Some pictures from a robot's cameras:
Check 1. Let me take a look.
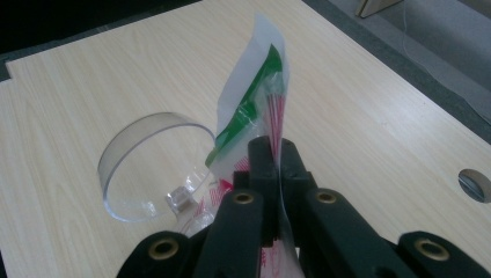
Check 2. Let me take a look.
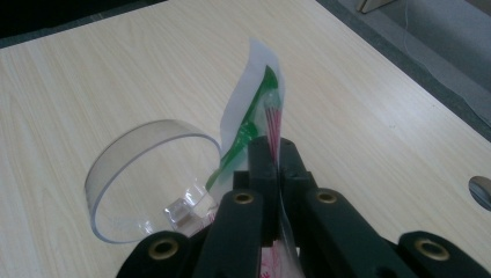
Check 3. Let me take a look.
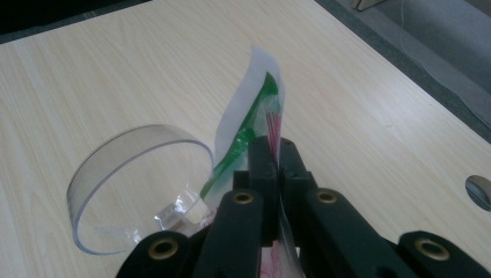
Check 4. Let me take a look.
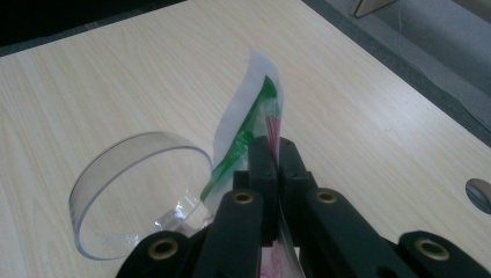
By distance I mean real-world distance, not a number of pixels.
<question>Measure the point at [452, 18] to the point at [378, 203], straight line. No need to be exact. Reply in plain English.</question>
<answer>approx 202 cm</answer>
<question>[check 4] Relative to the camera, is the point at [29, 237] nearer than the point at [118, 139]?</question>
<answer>Yes.</answer>
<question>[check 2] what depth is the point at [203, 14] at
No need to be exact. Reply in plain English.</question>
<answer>Depth: 44 cm.</answer>
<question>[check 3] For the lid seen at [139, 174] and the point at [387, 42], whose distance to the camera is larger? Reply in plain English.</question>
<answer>The point at [387, 42] is further.</answer>
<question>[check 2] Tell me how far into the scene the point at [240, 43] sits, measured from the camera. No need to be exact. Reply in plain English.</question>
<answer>About 42 cm.</answer>
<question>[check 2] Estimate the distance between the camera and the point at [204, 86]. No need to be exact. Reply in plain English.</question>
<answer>It's 36 cm away.</answer>
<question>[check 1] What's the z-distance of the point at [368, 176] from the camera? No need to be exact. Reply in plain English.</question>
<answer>34 cm.</answer>
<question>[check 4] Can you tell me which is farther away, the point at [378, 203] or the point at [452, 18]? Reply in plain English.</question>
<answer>The point at [452, 18] is the more distant one.</answer>
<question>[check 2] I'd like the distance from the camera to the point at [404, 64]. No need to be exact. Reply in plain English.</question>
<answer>It's about 135 cm away.</answer>
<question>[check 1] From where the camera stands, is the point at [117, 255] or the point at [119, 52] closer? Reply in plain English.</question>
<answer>The point at [117, 255] is nearer the lens.</answer>
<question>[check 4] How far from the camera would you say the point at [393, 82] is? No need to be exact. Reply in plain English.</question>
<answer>Close to 42 cm.</answer>
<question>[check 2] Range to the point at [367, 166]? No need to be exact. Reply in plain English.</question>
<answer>Looks like 33 cm.</answer>
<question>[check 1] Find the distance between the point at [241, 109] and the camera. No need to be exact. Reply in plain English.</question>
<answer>Somewhere near 14 cm.</answer>
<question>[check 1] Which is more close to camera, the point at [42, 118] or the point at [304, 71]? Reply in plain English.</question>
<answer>I'd say the point at [42, 118].</answer>
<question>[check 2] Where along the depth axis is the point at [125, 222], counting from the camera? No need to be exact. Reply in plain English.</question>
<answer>26 cm or so.</answer>
